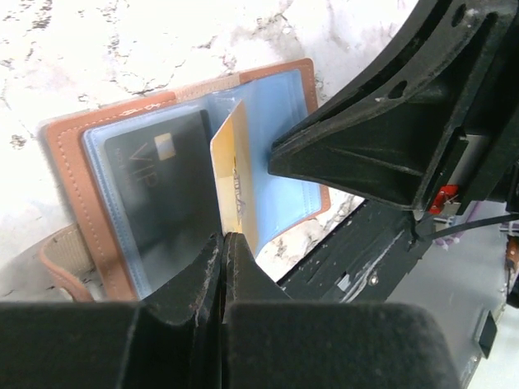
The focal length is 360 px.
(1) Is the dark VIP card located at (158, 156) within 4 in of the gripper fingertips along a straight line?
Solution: yes
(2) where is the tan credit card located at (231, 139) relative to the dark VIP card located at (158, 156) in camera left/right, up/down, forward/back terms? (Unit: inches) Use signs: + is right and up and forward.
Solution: (+1.3, +0.3, +0.0)
